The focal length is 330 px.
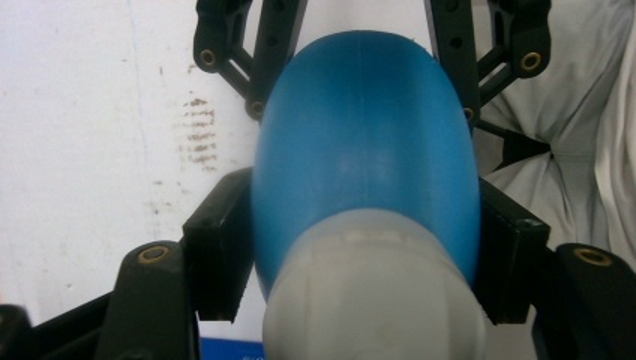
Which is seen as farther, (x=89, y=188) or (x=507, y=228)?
(x=89, y=188)

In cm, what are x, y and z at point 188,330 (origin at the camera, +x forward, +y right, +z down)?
(5.3, -2.1, 2.5)

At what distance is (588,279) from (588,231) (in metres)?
0.452

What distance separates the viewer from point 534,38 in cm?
9.3

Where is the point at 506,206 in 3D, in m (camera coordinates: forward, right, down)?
(0.081, 0.047, 0.006)

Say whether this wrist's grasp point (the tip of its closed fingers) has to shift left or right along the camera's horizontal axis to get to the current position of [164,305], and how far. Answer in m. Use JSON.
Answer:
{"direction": "left", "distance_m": 0.037}

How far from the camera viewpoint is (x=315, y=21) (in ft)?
0.971

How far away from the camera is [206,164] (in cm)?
33.0

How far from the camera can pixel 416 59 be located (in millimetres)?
78

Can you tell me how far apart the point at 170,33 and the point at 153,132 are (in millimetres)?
98

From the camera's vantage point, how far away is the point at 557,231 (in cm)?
41.4

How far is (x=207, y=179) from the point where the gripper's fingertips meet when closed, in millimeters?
251

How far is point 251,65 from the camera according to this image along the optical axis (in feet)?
0.335

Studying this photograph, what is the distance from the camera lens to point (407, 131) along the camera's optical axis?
0.232ft

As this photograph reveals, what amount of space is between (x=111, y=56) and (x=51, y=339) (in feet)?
1.116

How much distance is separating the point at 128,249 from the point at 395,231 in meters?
0.377

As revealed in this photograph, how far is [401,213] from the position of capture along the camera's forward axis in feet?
0.219

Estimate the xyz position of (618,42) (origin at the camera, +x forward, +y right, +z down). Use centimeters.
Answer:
(36.0, 33.3, -15.3)

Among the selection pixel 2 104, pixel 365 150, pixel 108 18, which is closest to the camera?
pixel 365 150

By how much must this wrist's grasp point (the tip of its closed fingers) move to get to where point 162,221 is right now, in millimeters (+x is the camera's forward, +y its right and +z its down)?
(233, -176, 36)

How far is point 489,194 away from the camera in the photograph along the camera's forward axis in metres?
0.088

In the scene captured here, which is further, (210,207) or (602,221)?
(602,221)

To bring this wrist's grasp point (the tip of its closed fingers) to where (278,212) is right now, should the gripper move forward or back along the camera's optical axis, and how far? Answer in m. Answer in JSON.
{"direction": "back", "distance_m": 0.041}

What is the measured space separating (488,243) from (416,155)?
0.104ft

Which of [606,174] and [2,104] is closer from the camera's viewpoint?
[2,104]

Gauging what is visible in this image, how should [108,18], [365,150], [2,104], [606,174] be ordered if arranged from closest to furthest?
1. [365,150]
2. [108,18]
3. [2,104]
4. [606,174]

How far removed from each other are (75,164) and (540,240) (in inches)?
16.31
